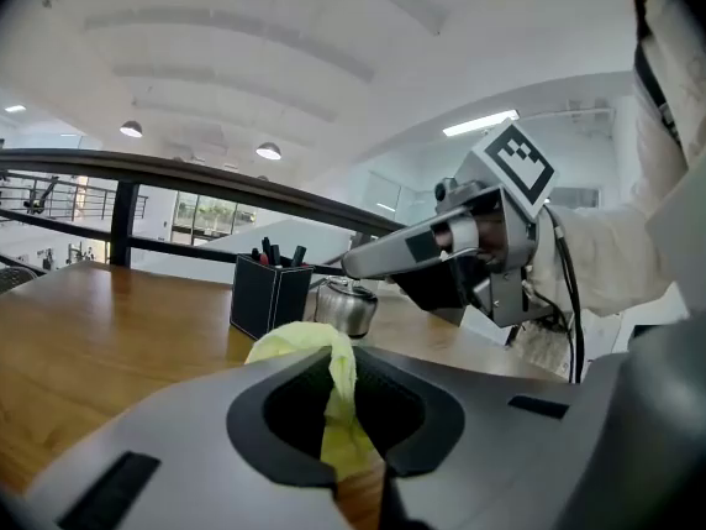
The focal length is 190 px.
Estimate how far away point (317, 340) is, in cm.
10.9
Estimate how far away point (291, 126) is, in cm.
393.9
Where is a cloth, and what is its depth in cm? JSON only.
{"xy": [343, 373], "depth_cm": 9.2}
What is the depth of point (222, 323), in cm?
26.4
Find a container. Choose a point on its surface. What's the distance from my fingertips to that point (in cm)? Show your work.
Where the fingertips would meet: pixel (359, 339), depth ≈ 11.0 cm
Container: pixel (344, 305), depth ≈ 14.3 cm
Ahead = object depth - fingertip depth = 14.3 - 11.0 = 3.3 cm
Right of the fingertips ≈ -0.9 cm
Down from the fingertips ≈ -1.3 cm
Straight-line distance = √(ahead² + right² + down²) = √(3.3² + (-0.9)² + (-1.3)²) = 3.7 cm
